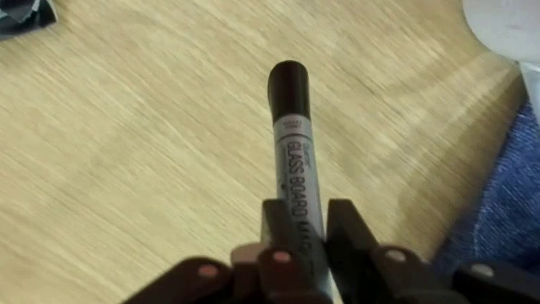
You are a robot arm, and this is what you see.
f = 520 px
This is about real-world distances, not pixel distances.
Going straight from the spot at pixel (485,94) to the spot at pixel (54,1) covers 10.9 inches.
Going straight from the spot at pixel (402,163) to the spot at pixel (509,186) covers 2.5 inches.
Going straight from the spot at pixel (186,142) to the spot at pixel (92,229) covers 3.8 inches.
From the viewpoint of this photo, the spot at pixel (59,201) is 14.1 inches away.
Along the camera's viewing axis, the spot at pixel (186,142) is 13.7 inches out.
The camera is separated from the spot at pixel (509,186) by 13.4 inches.
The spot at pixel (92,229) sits 14.3 inches from the camera.
